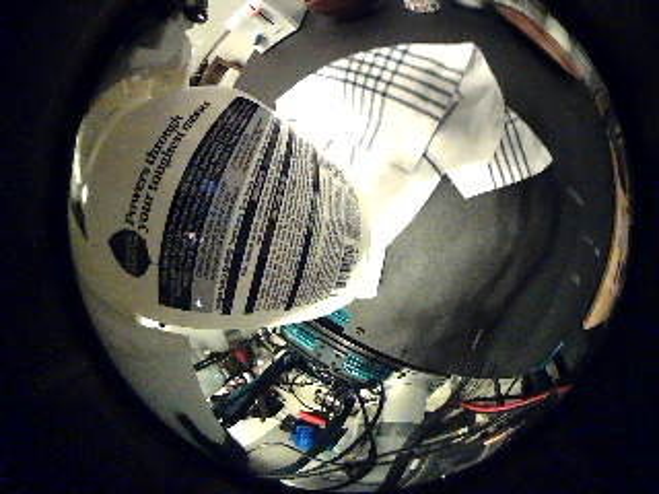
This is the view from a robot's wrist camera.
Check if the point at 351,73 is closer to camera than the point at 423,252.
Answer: Yes.
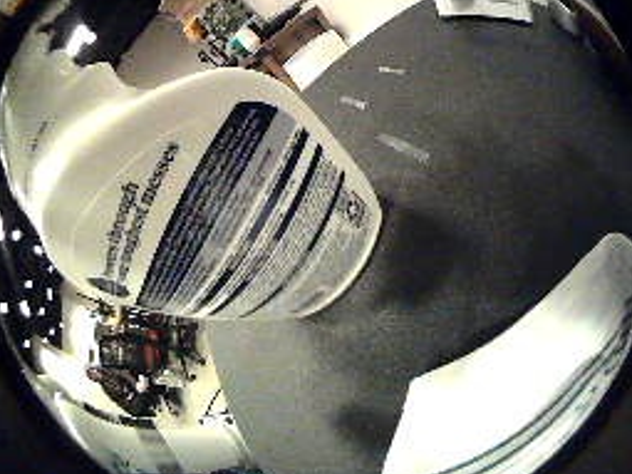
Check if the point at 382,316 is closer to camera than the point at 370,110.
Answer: Yes.
